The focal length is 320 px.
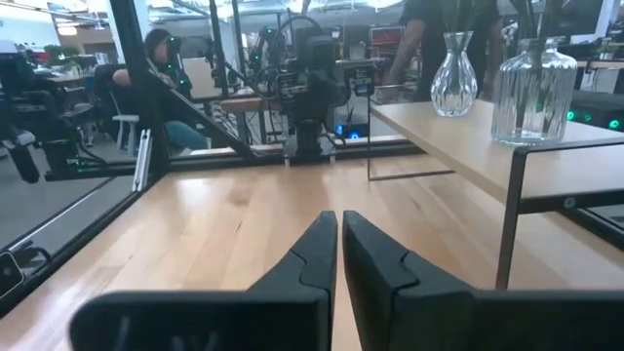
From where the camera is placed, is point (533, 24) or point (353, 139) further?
point (353, 139)

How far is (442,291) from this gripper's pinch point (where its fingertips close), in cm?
5.4

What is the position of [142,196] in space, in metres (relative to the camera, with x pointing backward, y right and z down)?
(-0.632, -0.338, 0.048)

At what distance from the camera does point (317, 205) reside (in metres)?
0.544

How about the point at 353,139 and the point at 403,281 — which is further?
the point at 353,139

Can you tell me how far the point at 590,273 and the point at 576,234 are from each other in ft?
0.274

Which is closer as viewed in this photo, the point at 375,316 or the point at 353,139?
the point at 375,316

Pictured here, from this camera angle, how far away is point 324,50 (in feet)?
1.925

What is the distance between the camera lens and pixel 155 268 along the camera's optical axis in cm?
40.7

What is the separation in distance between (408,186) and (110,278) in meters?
0.483

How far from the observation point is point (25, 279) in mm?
386

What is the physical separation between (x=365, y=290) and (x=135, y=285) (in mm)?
389

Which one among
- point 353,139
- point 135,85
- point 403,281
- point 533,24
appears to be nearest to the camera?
point 403,281

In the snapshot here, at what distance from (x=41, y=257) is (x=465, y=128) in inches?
22.70

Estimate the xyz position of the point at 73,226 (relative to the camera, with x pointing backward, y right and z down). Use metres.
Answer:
(-0.529, -0.400, 0.091)

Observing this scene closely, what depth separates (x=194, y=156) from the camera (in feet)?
2.621

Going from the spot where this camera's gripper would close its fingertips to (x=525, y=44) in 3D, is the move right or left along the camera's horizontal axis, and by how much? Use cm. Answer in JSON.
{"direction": "right", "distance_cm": 18.8}

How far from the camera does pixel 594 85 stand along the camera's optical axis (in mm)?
3182

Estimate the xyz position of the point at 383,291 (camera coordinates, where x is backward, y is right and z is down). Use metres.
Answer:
(-0.069, 0.016, 0.026)

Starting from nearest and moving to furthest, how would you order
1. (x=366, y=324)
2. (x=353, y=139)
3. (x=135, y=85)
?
1. (x=366, y=324)
2. (x=135, y=85)
3. (x=353, y=139)

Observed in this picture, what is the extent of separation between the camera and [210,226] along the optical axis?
501mm

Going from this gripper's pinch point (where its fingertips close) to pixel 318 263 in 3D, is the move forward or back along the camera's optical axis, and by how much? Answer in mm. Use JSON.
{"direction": "back", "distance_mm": 41}

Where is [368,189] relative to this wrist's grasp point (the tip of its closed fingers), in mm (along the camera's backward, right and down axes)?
(-475, 94, 13)

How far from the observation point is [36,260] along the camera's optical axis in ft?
1.363

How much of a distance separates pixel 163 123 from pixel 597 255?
2.630ft

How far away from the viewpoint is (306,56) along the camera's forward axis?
58.9cm

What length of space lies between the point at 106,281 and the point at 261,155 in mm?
426
